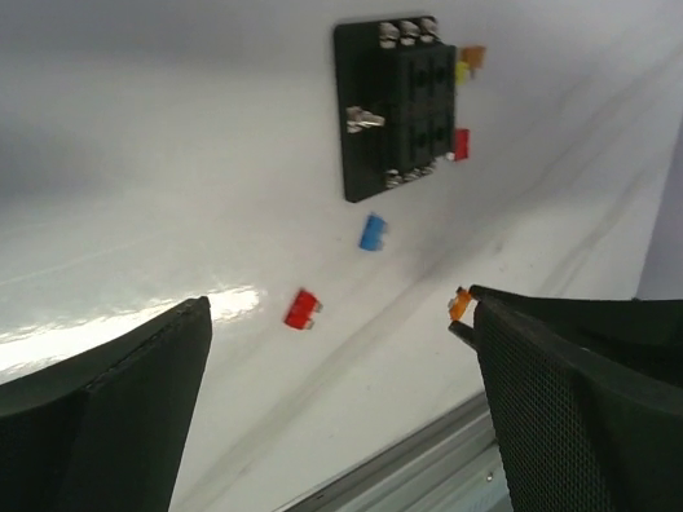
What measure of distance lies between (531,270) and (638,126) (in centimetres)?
22.6

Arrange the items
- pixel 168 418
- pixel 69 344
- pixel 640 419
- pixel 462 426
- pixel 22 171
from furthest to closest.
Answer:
pixel 462 426 → pixel 69 344 → pixel 22 171 → pixel 168 418 → pixel 640 419

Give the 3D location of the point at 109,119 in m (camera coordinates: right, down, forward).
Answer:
(-0.080, -0.047, 0.172)

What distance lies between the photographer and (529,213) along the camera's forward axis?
40.7 centimetres

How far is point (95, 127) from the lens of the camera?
0.170 meters

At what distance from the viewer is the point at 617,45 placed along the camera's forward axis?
1.423ft

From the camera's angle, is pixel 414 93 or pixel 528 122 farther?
pixel 528 122

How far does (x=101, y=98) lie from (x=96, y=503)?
0.429ft

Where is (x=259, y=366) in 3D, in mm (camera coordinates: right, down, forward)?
(-41, 55, 253)

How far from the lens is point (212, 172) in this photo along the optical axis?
0.205 meters

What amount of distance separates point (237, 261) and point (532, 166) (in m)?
0.263

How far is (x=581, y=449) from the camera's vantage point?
9.1 cm

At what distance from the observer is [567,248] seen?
480mm

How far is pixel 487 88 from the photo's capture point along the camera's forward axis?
31.8cm

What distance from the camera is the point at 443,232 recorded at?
1.077ft

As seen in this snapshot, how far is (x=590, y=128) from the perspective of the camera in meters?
0.442

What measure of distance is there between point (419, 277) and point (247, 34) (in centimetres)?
18.5

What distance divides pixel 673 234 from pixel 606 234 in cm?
20.2

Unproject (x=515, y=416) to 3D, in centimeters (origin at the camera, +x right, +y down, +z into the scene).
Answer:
(4.2, 3.8, 12.1)

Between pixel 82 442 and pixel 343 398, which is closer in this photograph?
pixel 82 442

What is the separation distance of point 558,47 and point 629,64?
0.487 feet

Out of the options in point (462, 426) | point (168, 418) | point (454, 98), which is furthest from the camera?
point (462, 426)

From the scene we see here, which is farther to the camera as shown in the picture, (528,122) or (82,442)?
(528,122)
